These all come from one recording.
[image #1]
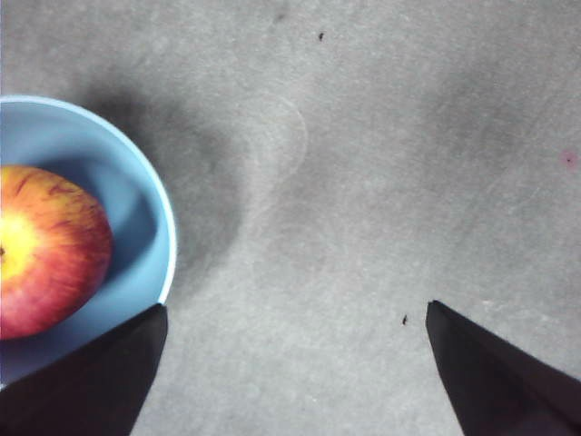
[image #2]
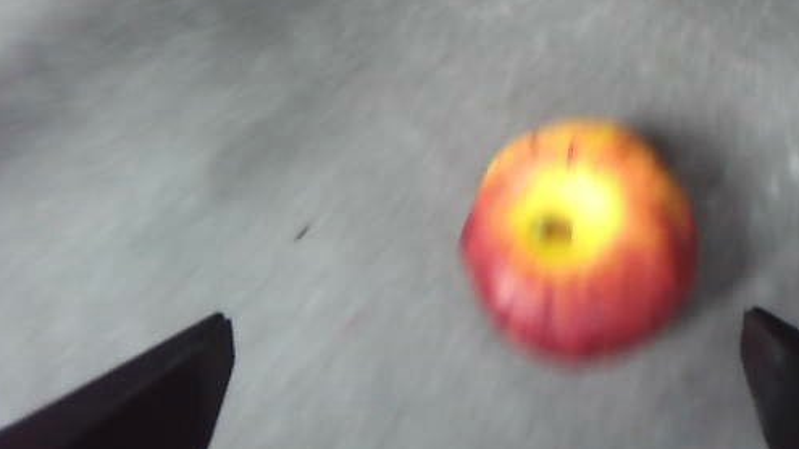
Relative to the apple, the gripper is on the left.
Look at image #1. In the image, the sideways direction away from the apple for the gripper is right.
